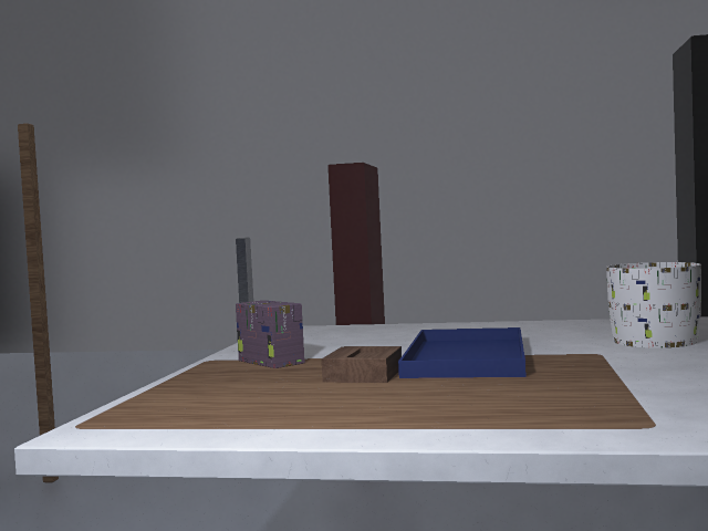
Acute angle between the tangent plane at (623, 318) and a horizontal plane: 85 degrees
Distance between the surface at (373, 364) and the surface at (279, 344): 7.6 inches
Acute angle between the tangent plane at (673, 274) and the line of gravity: 0 degrees
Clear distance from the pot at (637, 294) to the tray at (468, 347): 5.5 inches
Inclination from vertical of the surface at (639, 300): 2 degrees
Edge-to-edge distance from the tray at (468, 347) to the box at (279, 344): 6.2 inches
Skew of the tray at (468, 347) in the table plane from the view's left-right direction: 79 degrees
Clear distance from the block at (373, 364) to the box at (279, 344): 3.1 inches
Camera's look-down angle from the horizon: 3 degrees
